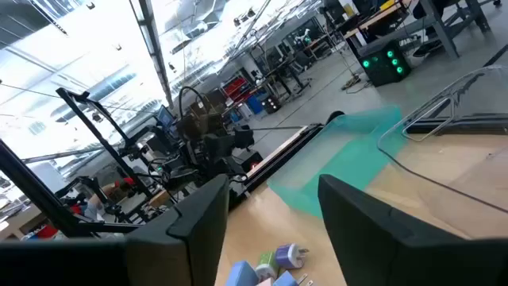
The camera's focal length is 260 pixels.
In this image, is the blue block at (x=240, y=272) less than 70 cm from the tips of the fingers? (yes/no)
Yes.
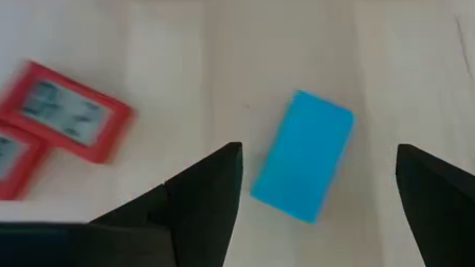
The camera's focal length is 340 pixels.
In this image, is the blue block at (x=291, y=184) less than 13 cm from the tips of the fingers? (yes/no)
Yes.
